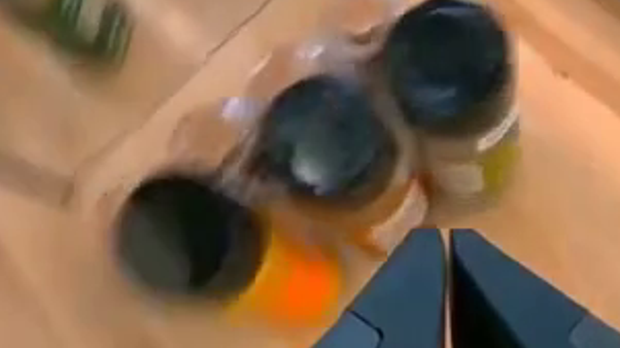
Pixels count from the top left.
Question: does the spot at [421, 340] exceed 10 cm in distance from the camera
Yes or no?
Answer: no

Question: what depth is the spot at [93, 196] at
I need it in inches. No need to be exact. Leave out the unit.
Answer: 17

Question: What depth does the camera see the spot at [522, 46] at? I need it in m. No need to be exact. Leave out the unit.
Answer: 0.36

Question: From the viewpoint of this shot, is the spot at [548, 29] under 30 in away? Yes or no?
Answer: yes

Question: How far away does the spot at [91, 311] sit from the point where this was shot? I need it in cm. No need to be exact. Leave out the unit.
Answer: 40

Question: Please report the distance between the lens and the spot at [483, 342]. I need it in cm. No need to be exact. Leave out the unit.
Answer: 8

